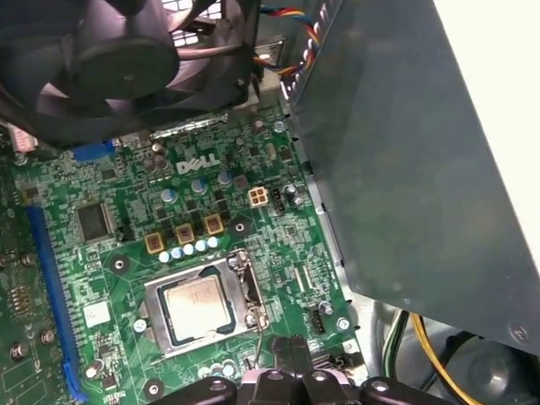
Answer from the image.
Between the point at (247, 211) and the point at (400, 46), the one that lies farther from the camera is the point at (247, 211).
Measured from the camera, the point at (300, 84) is 0.204 m away.
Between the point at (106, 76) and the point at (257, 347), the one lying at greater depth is the point at (257, 347).
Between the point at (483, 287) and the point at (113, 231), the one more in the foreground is the point at (483, 287).
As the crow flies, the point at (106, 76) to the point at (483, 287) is 0.140 m.
